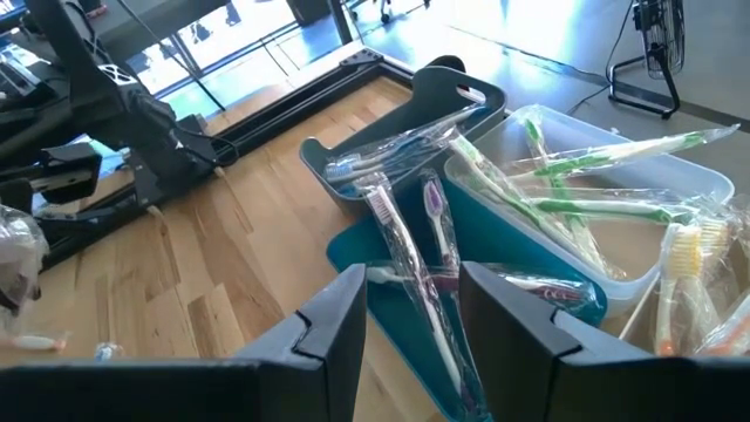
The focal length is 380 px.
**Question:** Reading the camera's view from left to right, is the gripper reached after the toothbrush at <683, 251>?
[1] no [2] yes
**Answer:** [1] no

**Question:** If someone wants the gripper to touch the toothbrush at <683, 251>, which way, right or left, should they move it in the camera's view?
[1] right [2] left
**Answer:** [1] right

